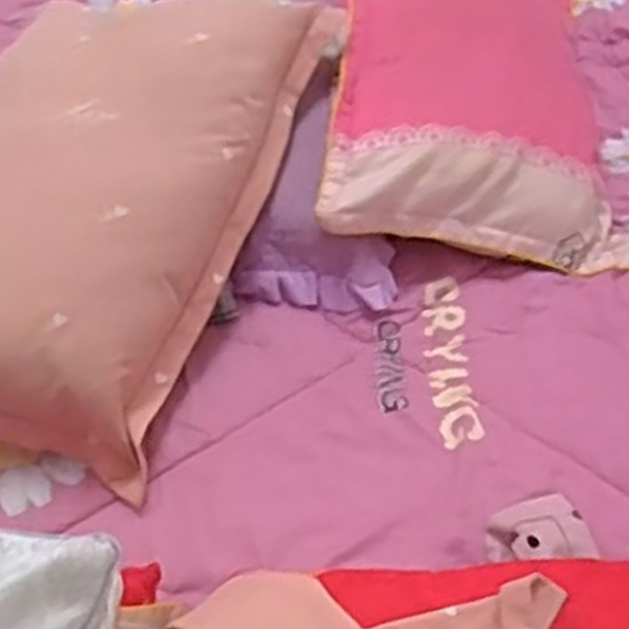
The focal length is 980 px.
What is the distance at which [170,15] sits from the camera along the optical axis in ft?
3.78

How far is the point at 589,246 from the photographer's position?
1.18m

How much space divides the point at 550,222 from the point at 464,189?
0.370 ft

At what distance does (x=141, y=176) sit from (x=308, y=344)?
0.26 m

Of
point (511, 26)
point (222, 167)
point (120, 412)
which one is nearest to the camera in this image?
point (120, 412)

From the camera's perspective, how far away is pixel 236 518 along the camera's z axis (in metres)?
0.98

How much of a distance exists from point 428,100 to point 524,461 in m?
0.48

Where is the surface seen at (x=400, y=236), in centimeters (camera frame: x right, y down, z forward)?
(10.4, -9.2, 117.5)

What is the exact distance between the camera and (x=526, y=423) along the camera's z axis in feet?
3.45

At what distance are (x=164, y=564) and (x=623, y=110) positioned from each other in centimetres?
90.5

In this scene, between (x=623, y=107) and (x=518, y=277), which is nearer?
(x=518, y=277)

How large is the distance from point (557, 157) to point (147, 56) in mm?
490

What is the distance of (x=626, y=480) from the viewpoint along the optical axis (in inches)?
39.13

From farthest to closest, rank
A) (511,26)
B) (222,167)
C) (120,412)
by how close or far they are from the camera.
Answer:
(511,26) > (222,167) > (120,412)

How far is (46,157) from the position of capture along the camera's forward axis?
3.403ft

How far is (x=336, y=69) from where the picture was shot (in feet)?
4.14

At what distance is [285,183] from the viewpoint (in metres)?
1.17

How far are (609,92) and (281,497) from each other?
0.80m

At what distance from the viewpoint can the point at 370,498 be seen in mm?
980

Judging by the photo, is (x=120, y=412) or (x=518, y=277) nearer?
(x=120, y=412)

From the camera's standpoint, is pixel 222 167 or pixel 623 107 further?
pixel 623 107

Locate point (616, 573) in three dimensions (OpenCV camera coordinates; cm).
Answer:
(27.2, 23.2, 86.4)

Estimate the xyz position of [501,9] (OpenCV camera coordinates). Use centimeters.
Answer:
(25.1, -40.5, 133.0)
